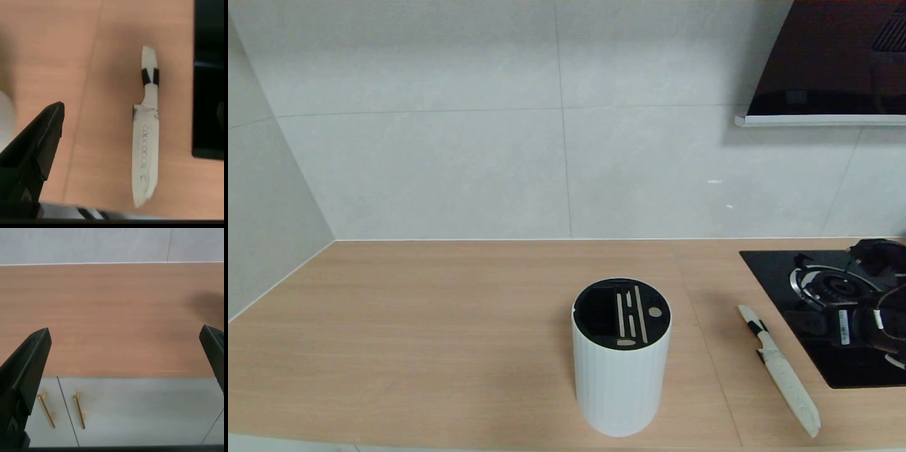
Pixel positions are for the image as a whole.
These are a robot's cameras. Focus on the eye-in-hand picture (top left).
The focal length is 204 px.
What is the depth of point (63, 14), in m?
0.443
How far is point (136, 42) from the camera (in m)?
0.410
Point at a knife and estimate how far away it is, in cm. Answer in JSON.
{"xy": [147, 155], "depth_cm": 32.6}
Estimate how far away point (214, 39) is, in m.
0.402
